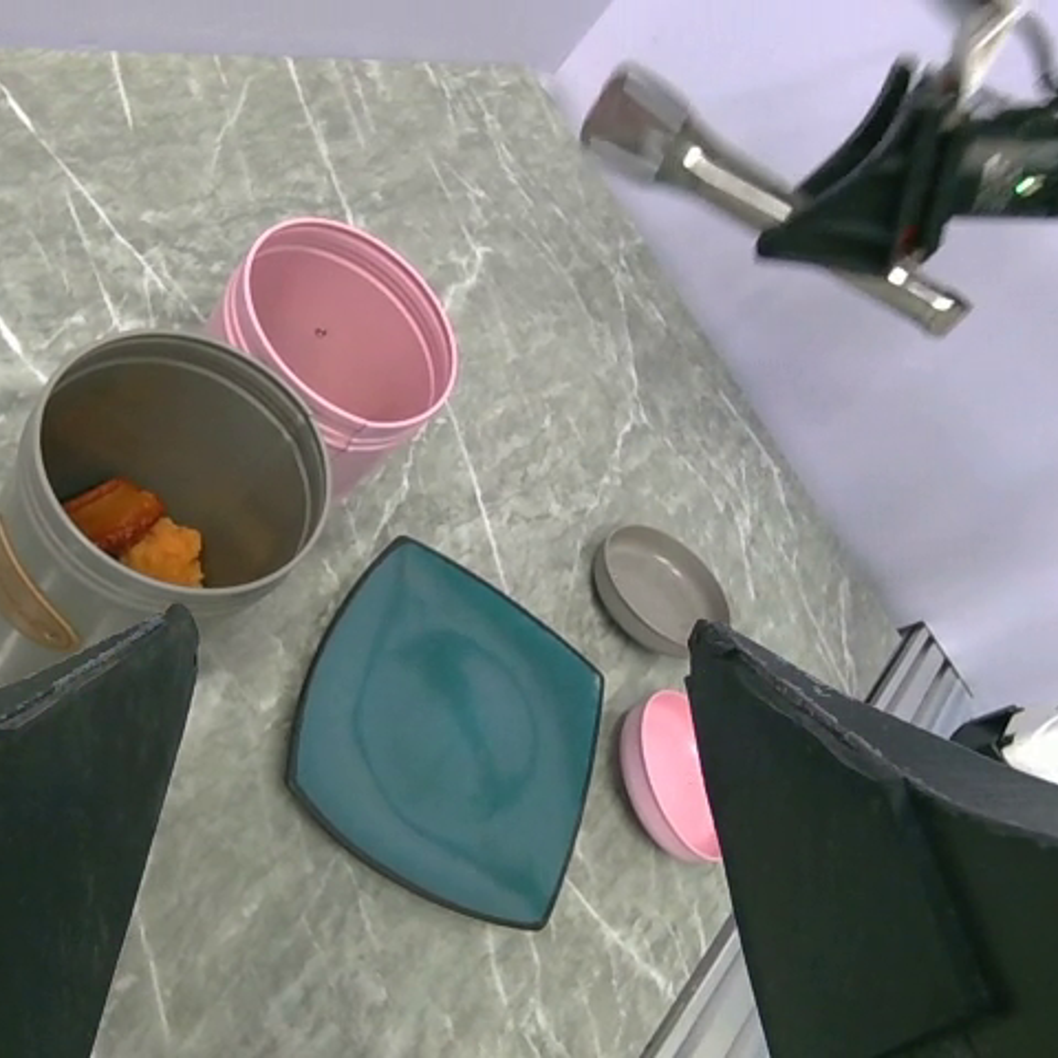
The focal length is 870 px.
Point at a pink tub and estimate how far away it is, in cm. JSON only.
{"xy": [340, 331], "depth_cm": 44.8}
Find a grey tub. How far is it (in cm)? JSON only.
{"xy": [170, 472], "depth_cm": 38.4}
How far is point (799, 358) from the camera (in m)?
0.881
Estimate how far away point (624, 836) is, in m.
0.547
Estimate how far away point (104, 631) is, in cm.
30.0
